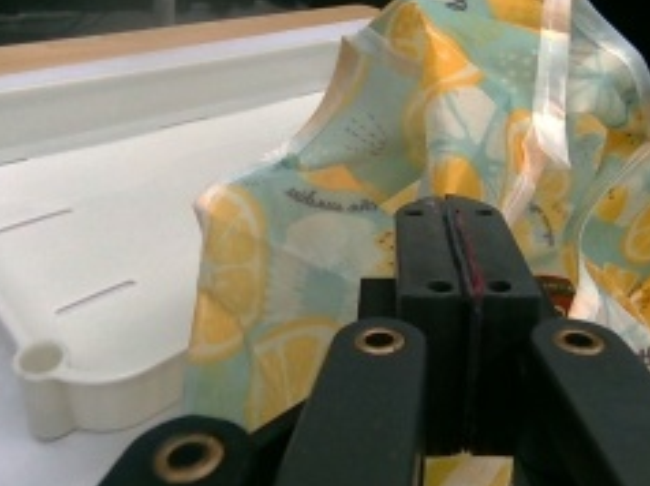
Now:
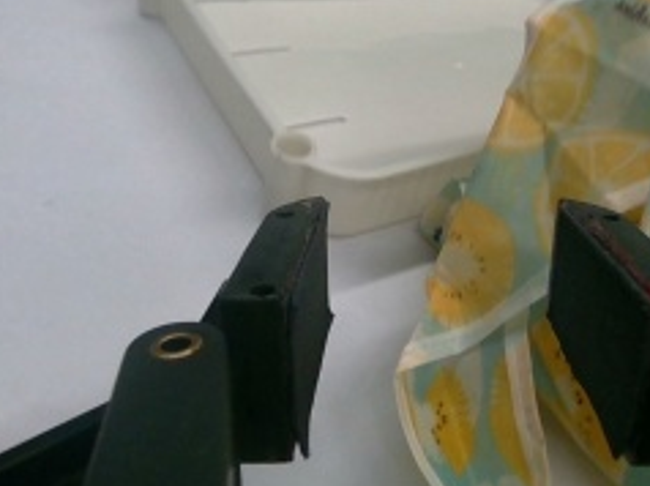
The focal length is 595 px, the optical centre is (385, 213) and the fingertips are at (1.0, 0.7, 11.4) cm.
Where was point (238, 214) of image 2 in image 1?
[2, 432]
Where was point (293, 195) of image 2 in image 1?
[53, 407]
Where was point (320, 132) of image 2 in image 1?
[98, 309]
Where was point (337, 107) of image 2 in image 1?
[124, 271]
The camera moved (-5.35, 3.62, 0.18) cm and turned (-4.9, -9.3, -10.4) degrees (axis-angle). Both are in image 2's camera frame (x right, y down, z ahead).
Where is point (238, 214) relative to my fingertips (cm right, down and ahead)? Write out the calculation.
Match in image 1: (2, 432)
Lens distortion: small
Without the rotation = (2, 432) rotated by (4.9, 9.3, 10.4) degrees = (108, 304)
Parallax in x = 108 − 238 = -130 px
Pixels from centre = 108 − 385 = -277 px
Depth = (focal length × move right − pixels from centre × move ahead) / parallax = (595 × (-5.35) − (-277) × 0.18) / (-130) = (-3183.25 − (-49.86)) / (-130) = -3133.39 / (-130) = 24.1 cm
Right of the camera = (x − centre x) × depth / focal length = (238 − 385) × 24.1 / 595 = -6.0 cm
Down from the camera = (y − centre y) × depth / focal length = (214 − 213) × 24.1 / 595 = 0.0 cm
Offset = (right, down, depth) − fingertips = (-6.0, 0.0, 24.1) − (1.0, 0.7, 11.4) = (-7.0, -0.7, 12.7) cm
Would the fingertips close on that exact spot? no
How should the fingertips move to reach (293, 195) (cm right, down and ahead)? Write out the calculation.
Match in image 1: (53, 407)
Lens distortion: small
Without the rotation = (53, 407) rotated by (4.9, 9.3, 10.4) degrees = (153, 292)
Parallax in x = 153 − 293 = -140 px
Pixels from centre = 153 − 385 = -232 px
Depth = (focal length × move right − pixels from centre × move ahead) / parallax = (595 × (-5.35) − (-232) × 0.18) / (-140) = (-3183.25 − (-41.76)) / (-140) = -3141.49 / (-140) = 22.4 cm
Right of the camera = (x − centre x) × depth / focal length = (293 − 385) × 22.4 / 595 = -3.5 cm
Down from the camera = (y − centre y) × depth / focal length = (195 − 213) × 22.4 / 595 = -0.7 cm
Offset = (right, down, depth) − fingertips = (-3.5, -0.7, 22.4) − (1.0, 0.7, 11.4) = (-4.5, -1.4, 11.0) cm
Would the fingertips close on that exact spot? no
